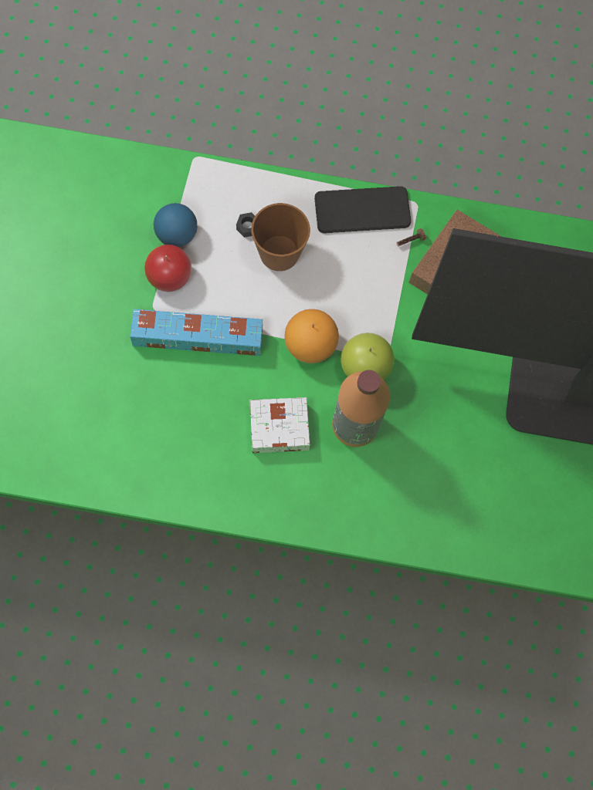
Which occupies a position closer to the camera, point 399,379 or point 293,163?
point 399,379

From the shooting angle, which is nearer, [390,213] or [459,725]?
[390,213]

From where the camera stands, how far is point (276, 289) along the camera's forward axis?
5.547 ft

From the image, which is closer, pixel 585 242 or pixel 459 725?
pixel 585 242

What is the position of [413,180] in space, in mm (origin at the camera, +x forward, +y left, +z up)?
(2601, -275, 504)

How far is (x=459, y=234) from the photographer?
49.66 inches

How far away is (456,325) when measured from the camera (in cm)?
150.8

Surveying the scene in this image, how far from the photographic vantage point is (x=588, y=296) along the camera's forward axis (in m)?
1.353

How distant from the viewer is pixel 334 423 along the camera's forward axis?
1593 millimetres

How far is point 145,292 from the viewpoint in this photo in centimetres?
168.2

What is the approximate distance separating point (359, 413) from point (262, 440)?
176 millimetres

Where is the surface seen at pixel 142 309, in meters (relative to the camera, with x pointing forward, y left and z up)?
(1.630, 0.227, 0.126)

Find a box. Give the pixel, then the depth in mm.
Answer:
(196,332), 1621 mm

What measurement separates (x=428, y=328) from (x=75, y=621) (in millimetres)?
1111

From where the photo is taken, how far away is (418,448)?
5.322 feet

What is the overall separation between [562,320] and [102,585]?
48.48 inches

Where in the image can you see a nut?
(242, 221)

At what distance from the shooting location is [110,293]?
1.679 m

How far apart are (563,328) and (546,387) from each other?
210 mm
